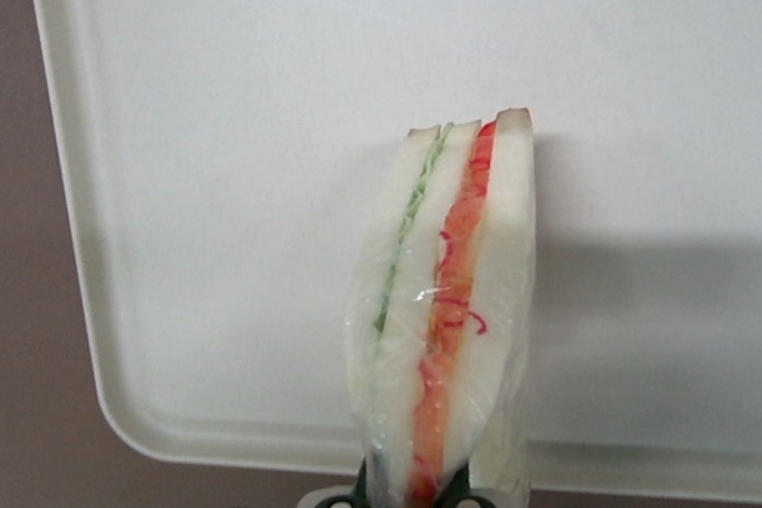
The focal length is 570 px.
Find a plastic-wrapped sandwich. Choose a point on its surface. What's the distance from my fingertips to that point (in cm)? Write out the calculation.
Where the fingertips would meet: at (422, 462), depth ≈ 16.3 cm
Plastic-wrapped sandwich: at (442, 290), depth ≈ 14.5 cm
Forward = object depth - fingertip depth = 14.5 - 16.3 = -1.8 cm
Right of the fingertips ≈ 0.6 cm
Down from the fingertips ≈ -5.0 cm
Straight-line distance = sqrt(forward^2 + right^2 + down^2) = sqrt((-1.8)^2 + 0.6^2 + (-5.0)^2) = 5.3 cm
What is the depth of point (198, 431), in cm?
29.0
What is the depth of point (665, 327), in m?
0.253
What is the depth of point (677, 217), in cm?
24.0
